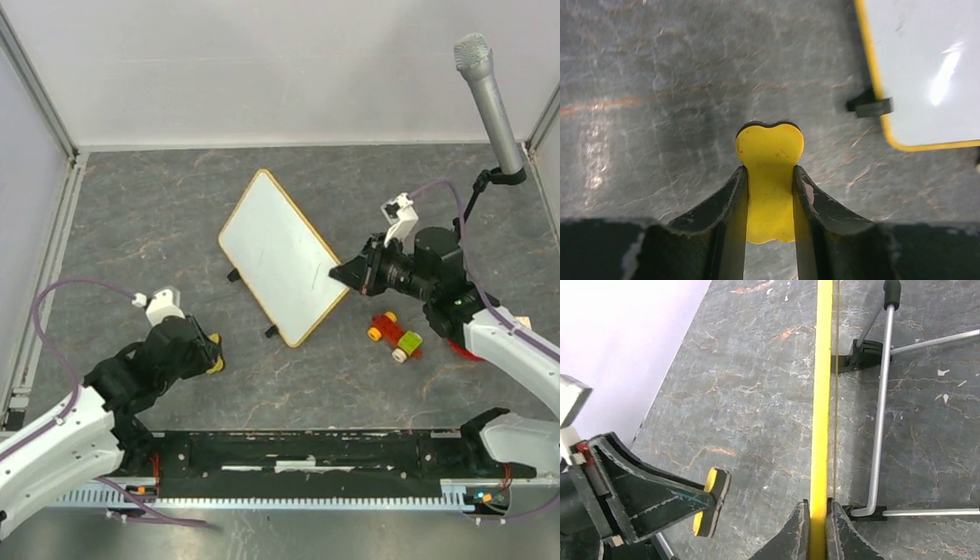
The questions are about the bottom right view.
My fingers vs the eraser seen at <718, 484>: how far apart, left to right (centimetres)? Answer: 10.4 to the left
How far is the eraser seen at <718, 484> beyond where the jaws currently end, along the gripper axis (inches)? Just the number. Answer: 5.5
